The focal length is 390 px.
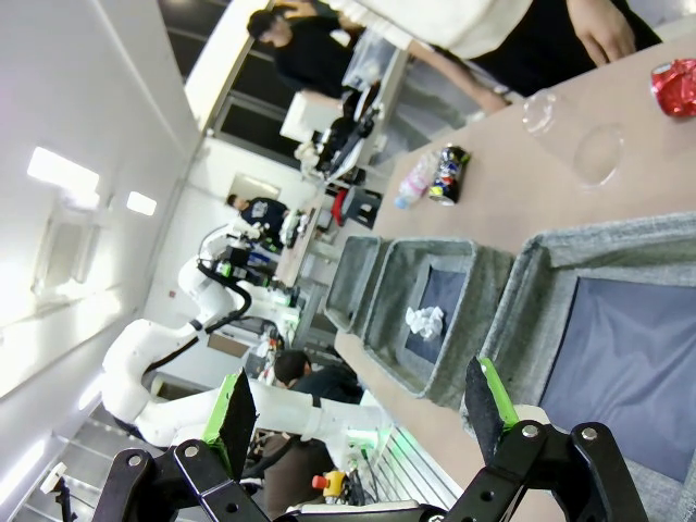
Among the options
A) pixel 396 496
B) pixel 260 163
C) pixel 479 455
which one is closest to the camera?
pixel 479 455

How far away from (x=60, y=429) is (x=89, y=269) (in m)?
1.563

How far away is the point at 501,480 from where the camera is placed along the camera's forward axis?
0.078 meters

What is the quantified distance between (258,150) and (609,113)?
5.615 meters

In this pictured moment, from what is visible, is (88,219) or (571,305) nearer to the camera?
(571,305)

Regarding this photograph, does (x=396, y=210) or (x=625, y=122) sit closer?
(x=625, y=122)

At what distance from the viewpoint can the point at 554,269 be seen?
406 millimetres

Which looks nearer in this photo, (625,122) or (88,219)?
(625,122)

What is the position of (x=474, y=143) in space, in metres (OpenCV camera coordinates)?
(0.253, -0.254, 0.731)

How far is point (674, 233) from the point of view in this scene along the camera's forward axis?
22.3cm

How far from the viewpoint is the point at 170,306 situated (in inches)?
207.97

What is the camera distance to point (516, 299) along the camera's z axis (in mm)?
397

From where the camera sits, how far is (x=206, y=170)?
536.5 centimetres

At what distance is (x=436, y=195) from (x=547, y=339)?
0.399m

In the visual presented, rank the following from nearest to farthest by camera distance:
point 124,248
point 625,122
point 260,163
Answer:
point 625,122
point 124,248
point 260,163

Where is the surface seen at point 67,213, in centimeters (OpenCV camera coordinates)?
(-209.7, -43.6, 246.0)

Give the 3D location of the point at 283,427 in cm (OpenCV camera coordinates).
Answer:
(-15.7, 38.9, 93.2)

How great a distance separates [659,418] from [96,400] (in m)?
4.775

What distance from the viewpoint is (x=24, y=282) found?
203.1cm

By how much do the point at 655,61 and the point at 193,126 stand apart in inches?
217.11

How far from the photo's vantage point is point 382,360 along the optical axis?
70.8 cm

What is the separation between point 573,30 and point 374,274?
23.92 inches

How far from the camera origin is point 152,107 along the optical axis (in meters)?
3.389
